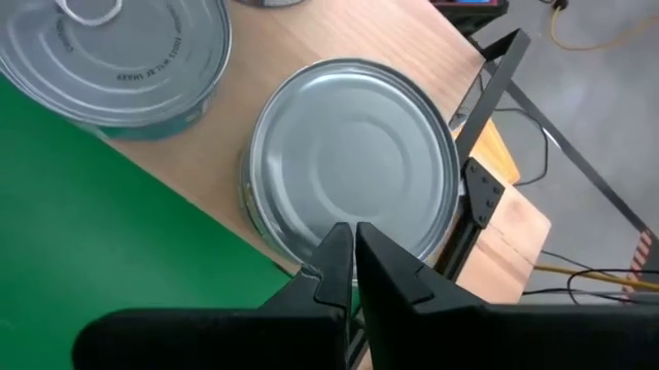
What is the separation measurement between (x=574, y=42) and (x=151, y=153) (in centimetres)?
228.5

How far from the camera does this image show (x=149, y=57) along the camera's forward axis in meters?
0.131

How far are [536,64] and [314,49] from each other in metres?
1.903

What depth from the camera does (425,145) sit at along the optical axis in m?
0.138

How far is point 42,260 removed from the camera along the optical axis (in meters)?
0.257

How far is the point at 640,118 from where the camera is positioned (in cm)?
191.5

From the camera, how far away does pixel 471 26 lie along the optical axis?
116.4 cm

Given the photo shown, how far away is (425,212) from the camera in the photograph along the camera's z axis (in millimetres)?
135

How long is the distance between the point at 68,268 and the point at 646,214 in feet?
8.342

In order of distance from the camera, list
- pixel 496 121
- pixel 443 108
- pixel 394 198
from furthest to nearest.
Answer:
1. pixel 496 121
2. pixel 443 108
3. pixel 394 198

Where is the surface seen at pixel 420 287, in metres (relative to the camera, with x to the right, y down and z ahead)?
(0.018, 0.020, 0.065)

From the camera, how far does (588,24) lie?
6.055ft

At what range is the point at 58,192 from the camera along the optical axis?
0.264 metres

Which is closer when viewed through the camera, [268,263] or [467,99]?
[467,99]

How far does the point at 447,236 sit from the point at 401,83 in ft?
0.910

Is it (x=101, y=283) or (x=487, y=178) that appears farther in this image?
(x=487, y=178)

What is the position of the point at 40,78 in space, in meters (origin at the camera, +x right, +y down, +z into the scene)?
(-0.103, -0.037, 0.119)

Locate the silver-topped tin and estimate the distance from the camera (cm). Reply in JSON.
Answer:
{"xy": [354, 154], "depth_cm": 13.3}
